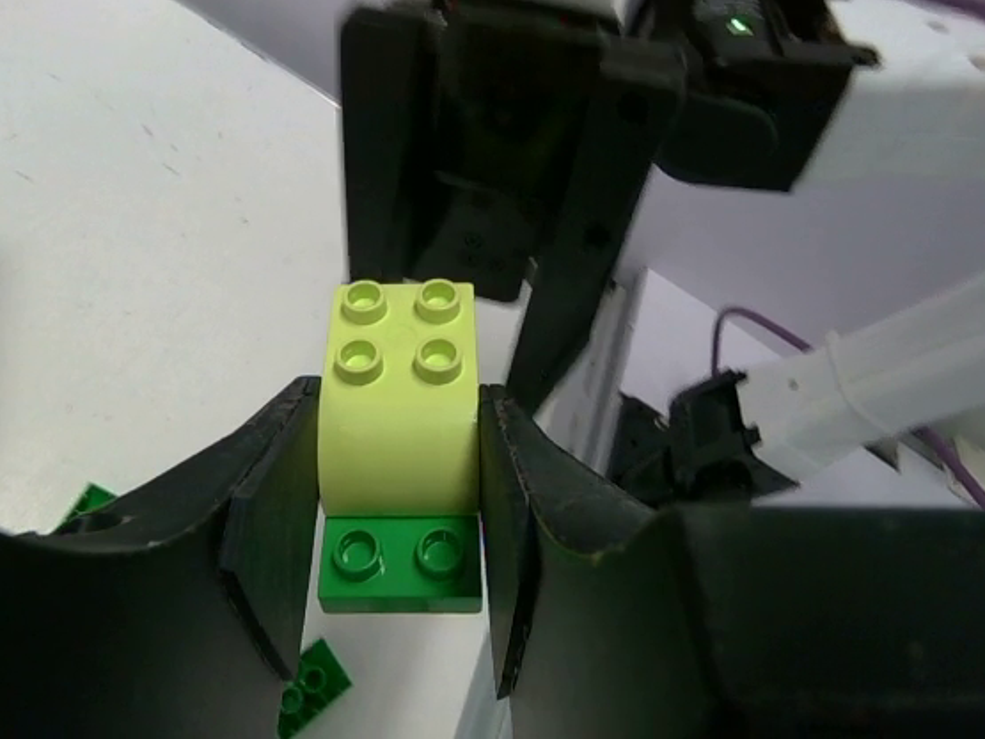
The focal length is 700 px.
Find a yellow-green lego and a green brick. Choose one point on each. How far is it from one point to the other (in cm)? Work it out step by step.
Yellow-green lego: at (398, 444), depth ≈ 13.4 cm
Green brick: at (382, 562), depth ≈ 13.3 cm
Gap across the image ≈ 2.2 cm
Depth gap = 13.4 − 13.3 = 0.1 cm
Straight-line distance = √(gap across the image² + depth gap²) = √(2.2² + 0.1²) = 2.2 cm
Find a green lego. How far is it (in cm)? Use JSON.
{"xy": [323, 681], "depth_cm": 37.7}
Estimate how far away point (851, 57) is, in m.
0.238
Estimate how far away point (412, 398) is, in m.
0.137
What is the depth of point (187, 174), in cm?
55.4
